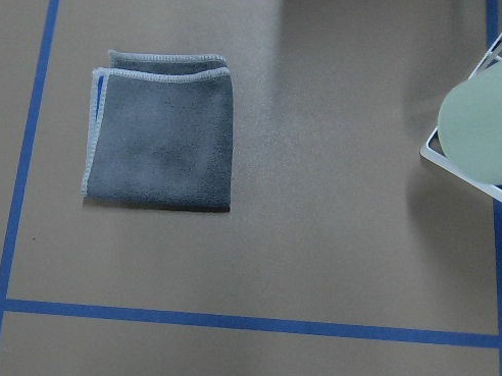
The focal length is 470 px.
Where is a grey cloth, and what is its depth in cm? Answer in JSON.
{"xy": [161, 108], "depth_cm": 40.6}
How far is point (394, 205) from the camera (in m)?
0.383
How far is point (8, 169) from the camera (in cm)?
41.5
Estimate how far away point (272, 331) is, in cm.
37.0
